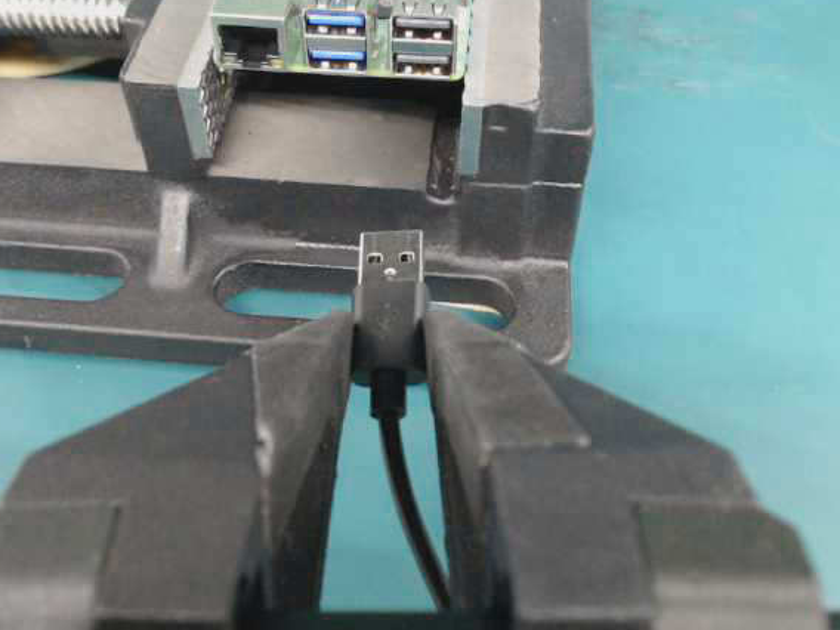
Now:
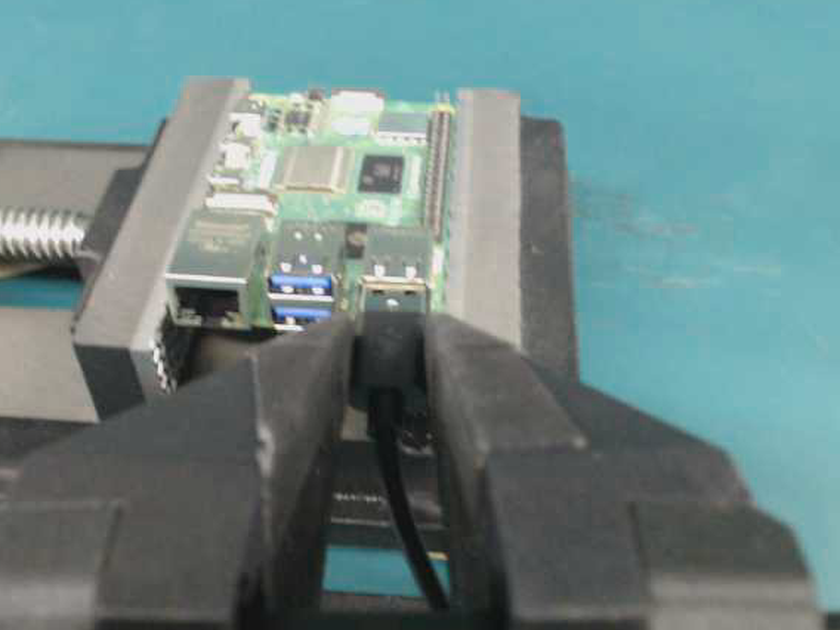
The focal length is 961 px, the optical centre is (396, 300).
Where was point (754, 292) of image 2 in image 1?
[765, 94]
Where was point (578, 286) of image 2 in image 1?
[596, 87]
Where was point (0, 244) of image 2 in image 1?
[50, 20]
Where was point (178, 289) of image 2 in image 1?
[222, 29]
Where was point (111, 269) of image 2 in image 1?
[157, 25]
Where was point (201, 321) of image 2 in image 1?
[243, 65]
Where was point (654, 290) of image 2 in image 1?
[668, 91]
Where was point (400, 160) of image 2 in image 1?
out of view
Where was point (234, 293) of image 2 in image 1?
[273, 33]
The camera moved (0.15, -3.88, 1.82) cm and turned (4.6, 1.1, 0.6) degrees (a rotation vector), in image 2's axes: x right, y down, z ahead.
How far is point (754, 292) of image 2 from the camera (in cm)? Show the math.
Match in image 1: (765, 94)
Lens distortion: small
Without the rotation = (765, 94) rotated by (-4.6, -1.1, -0.6) degrees = (737, 171)
Parallax in y = 171 - 292 = -121 px
Pixels from centre = 171 - 300 = -129 px
Depth = (focal length * move down - pixels from centre * move ahead) / parallax = (961 * (-3.88) - (-129) * 1.82) / (-121) = (-3728.68 - (-234.78)) / (-121) = -3493.9 / (-121) = 28.9 cm
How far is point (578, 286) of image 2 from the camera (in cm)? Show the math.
Match in image 1: (596, 87)
Lens distortion: small
Without the rotation = (596, 87) rotated by (-4.6, -1.1, -0.6) degrees = (572, 165)
Parallax in y = 165 - 286 = -121 px
Pixels from centre = 165 - 300 = -135 px
Depth = (focal length * move down - pixels from centre * move ahead) / parallax = (961 * (-3.88) - (-135) * 1.82) / (-121) = (-3728.68 - (-245.7)) / (-121) = -3482.98 / (-121) = 28.8 cm
